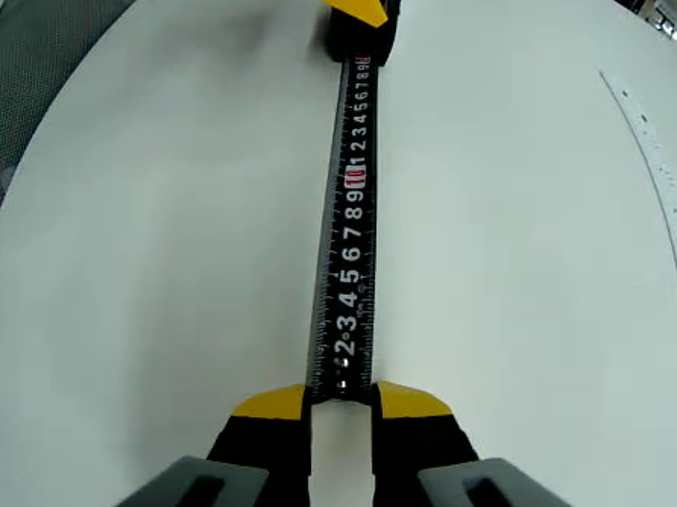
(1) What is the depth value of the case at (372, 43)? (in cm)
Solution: 17.3 cm
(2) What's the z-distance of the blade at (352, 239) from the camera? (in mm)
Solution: 135 mm
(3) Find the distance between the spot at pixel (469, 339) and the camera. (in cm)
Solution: 13.9 cm
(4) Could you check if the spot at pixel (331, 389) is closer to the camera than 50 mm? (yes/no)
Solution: No
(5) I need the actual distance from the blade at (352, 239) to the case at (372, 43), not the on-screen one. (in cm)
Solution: 13.4 cm
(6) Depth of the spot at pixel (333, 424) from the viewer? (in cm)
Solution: 12.6 cm
